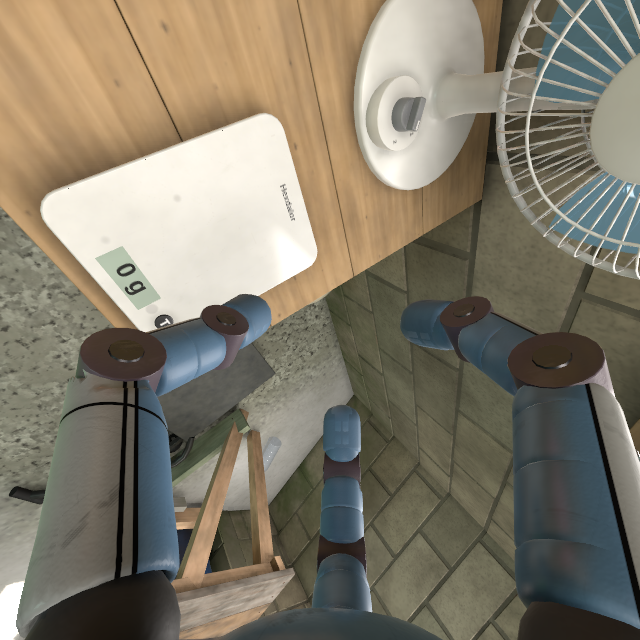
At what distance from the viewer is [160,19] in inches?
9.09

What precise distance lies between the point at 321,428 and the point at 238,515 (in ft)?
2.498

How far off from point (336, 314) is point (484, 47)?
3.978 feet

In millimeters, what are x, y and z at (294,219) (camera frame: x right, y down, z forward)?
(-29, -115, 346)

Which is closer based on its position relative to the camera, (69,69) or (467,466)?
(69,69)

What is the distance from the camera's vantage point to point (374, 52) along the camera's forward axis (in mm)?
311

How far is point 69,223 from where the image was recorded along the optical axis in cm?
24.3

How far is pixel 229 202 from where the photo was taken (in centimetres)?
30.1

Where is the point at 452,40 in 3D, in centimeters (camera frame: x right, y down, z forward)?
(14.7, -31.0, 33.6)

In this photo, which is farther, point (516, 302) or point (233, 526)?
point (233, 526)

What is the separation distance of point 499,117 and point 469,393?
81.6 centimetres

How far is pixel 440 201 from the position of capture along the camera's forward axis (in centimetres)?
49.0

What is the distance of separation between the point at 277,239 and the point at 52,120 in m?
0.201

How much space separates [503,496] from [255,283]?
48.55 inches

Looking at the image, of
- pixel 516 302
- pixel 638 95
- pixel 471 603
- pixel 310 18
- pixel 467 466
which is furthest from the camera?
pixel 471 603

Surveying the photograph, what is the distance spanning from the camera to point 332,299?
1480 millimetres

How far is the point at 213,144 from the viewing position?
27.1 centimetres

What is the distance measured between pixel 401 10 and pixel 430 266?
53.5 cm

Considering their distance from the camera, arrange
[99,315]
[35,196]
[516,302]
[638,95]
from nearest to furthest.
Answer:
[638,95]
[35,196]
[516,302]
[99,315]

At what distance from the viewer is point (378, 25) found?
303 millimetres

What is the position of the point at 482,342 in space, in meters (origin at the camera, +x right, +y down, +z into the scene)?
(0.046, 0.006, 0.085)

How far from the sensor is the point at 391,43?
31.2 centimetres

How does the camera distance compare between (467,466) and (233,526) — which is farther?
(233,526)
